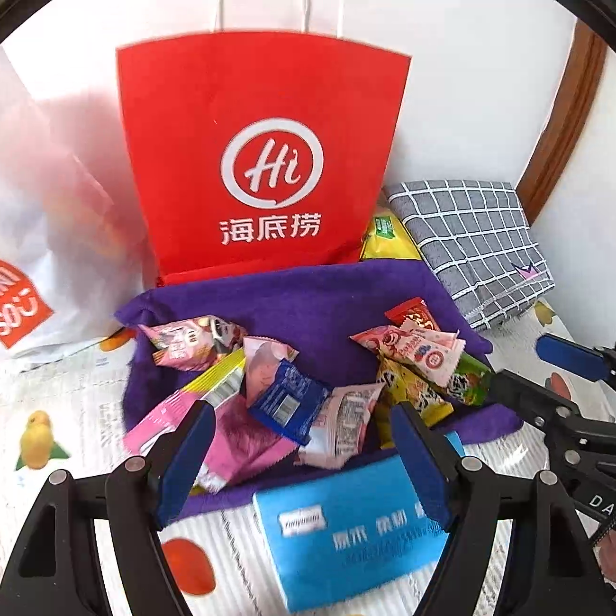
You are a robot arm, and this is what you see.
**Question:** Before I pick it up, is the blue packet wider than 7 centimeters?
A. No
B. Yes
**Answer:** A

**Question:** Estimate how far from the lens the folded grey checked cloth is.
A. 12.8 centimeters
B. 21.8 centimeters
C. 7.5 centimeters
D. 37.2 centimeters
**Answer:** D

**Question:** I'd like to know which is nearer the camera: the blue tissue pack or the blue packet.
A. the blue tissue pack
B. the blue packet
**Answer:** A

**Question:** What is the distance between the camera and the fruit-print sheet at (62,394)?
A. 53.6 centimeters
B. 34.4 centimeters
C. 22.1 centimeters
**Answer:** C

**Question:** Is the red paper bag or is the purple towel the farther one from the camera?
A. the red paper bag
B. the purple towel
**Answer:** B

